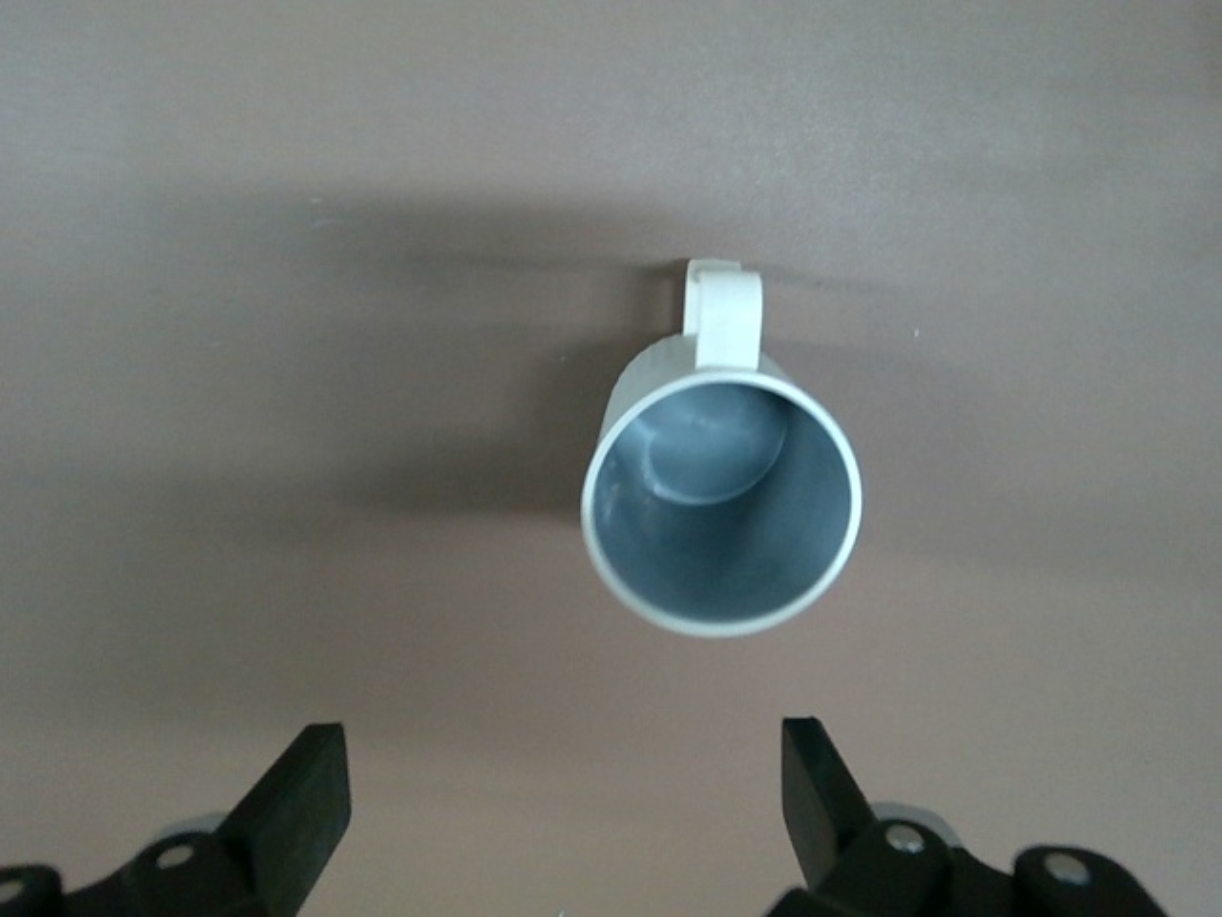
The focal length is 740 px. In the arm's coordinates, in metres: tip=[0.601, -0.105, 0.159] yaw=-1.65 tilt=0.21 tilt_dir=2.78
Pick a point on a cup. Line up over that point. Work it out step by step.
Cup: at (724, 501)
Going straight down, the gripper lands at: (609, 476)
Offset right in the image ≈ 0.050 m
Offset up in the image ≈ -0.009 m
Image right, in the arm's axes = (cos(yaw), sin(yaw)) = (cos(-1.65), sin(-1.65)) = (-0.079, -0.997)
Image up, in the arm's axes = (-sin(yaw), cos(yaw)) = (0.997, -0.079)
Move = offset right × image right + offset up × image up = 0.050 × (-0.079, -0.997) + (-0.009) × (0.997, -0.079) = (-0.013, -0.049) m
Goal = tip + move = (0.601, -0.105) + (-0.013, -0.049) = (0.588, -0.154) m
Length of the move = √((-0.013)² + (-0.049)²) = 0.051 m
Lined up already (within 0.02 m)? 0.051 ≥ 0.02, so no
